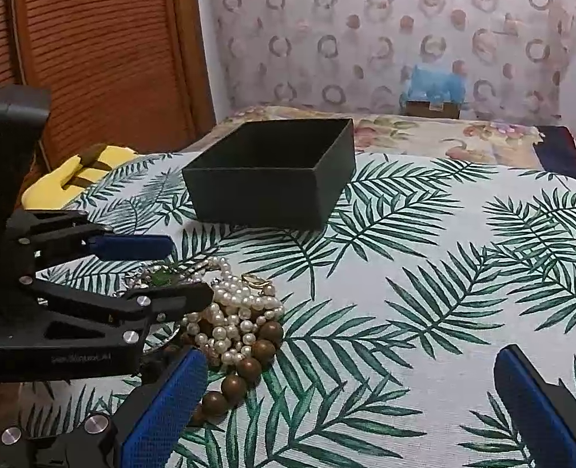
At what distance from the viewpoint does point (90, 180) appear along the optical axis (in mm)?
746

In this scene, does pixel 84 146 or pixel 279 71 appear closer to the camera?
pixel 84 146

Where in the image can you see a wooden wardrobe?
[39,9]

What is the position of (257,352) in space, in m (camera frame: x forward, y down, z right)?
(0.188, 0.065, -0.018)

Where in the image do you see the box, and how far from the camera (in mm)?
[274,175], 271 mm

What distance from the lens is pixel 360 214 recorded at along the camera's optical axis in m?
0.30

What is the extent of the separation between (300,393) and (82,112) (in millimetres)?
1127

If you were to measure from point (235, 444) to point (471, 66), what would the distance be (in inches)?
85.44

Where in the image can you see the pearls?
(234,306)

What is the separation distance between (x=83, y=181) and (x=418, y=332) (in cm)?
81.3

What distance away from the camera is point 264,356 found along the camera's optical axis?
18.7 centimetres

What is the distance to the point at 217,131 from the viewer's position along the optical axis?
142.1cm

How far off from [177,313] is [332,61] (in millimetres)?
2161

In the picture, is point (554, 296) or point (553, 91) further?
point (553, 91)

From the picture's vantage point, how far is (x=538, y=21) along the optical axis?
1.33 metres

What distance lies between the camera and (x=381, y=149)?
113.6 cm

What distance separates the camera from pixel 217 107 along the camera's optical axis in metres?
2.41

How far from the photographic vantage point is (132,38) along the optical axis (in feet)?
3.48

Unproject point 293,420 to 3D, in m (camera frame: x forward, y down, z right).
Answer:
(0.160, 0.093, 0.000)

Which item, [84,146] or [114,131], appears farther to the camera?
[114,131]
